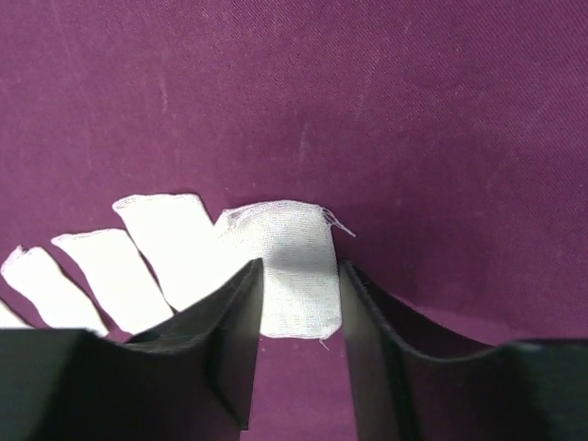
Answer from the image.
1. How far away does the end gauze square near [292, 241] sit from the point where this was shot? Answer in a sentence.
The distance between the lens and the end gauze square near [292, 241] is 14.9 centimeters.
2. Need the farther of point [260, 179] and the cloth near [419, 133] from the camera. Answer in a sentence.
Of point [260, 179] and the cloth near [419, 133], the one sitting further away is point [260, 179].
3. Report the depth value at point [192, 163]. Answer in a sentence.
The distance between the lens and point [192, 163] is 14.8 centimeters.
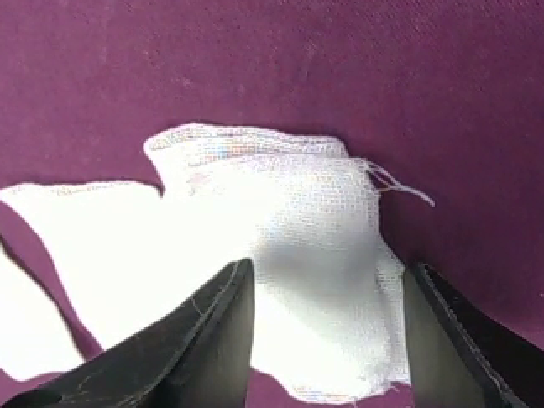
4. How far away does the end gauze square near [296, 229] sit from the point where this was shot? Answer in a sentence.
The distance between the lens and the end gauze square near [296, 229] is 15.0 centimeters.
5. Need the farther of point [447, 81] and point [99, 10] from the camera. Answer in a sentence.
Of point [447, 81] and point [99, 10], the one sitting further away is point [99, 10].
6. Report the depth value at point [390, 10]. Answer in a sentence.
The distance between the lens and point [390, 10] is 11.4 centimeters.
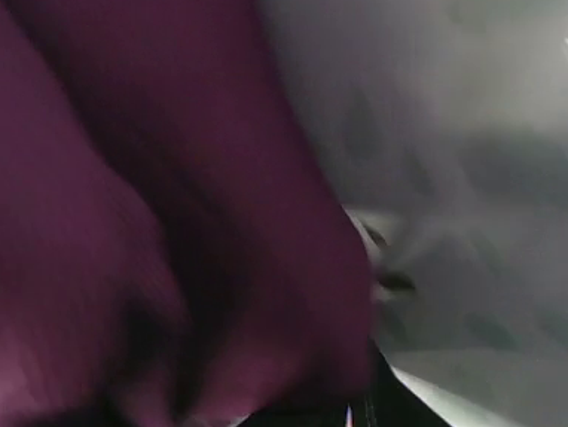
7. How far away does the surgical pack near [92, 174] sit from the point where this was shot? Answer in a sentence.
The distance between the lens and the surgical pack near [92, 174] is 8.1 centimeters.
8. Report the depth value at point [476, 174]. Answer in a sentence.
The distance between the lens and point [476, 174] is 8.6 centimeters.
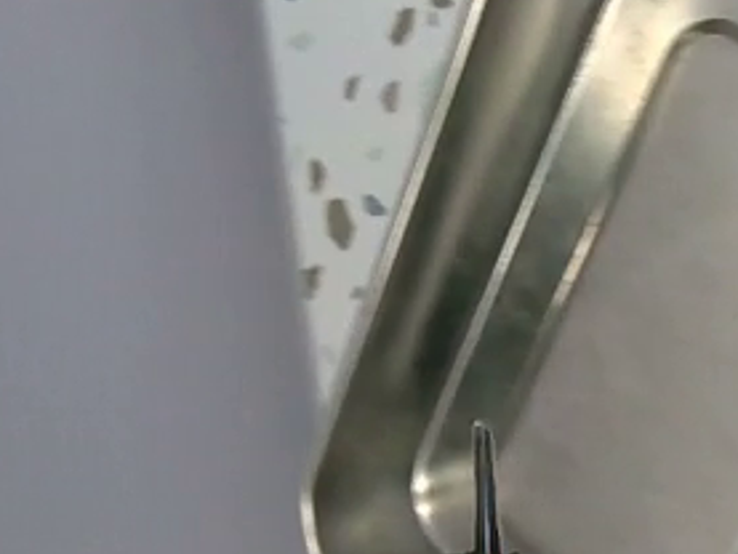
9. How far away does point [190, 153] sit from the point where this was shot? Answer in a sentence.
The distance between the lens and point [190, 153] is 43.1 centimeters.
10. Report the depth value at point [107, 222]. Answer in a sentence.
The distance between the lens and point [107, 222] is 40.7 centimeters.
